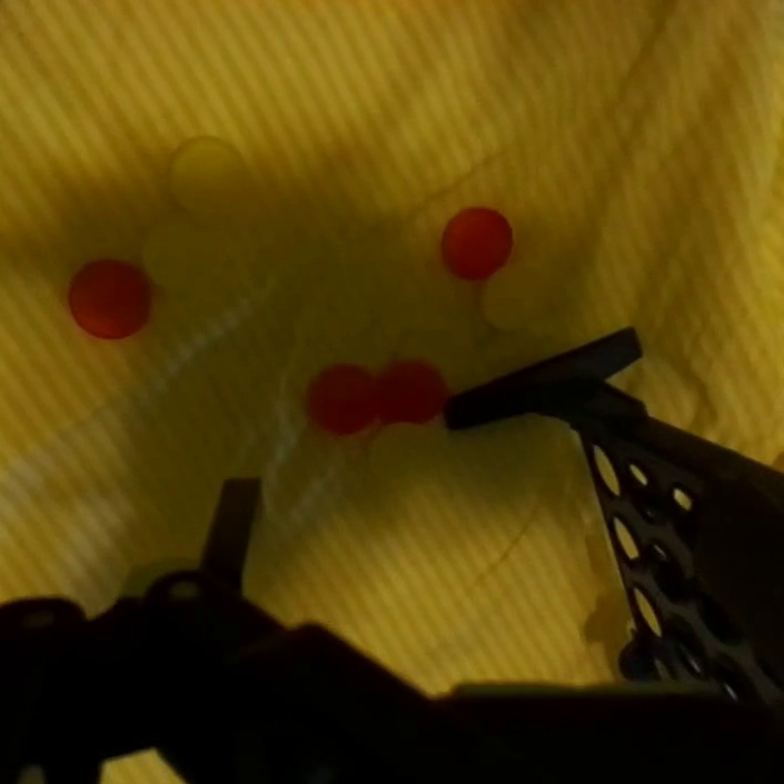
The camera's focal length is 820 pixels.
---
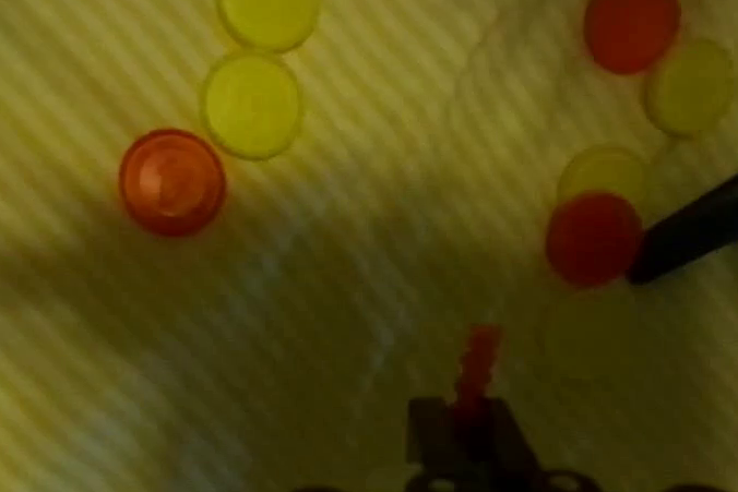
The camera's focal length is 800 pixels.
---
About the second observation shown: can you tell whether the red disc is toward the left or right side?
right
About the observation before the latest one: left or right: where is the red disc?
left
